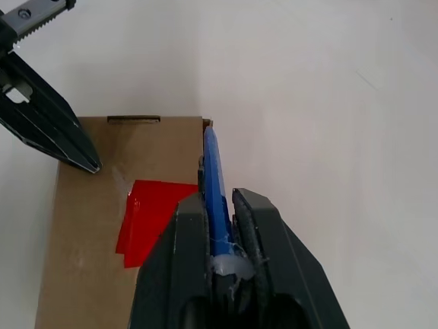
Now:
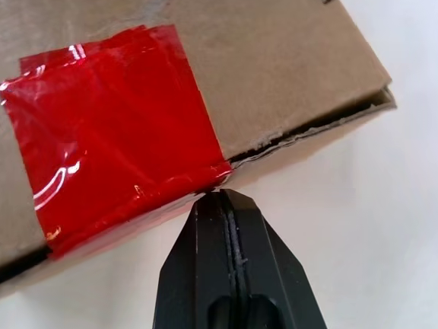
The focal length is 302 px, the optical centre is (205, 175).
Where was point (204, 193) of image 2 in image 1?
moved
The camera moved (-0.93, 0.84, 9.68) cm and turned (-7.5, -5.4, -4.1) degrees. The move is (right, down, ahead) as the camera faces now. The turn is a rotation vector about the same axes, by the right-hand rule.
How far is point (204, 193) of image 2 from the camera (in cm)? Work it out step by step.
Same point in image 1: it moved, so can't triangulate
Depth ~ 7.7 cm
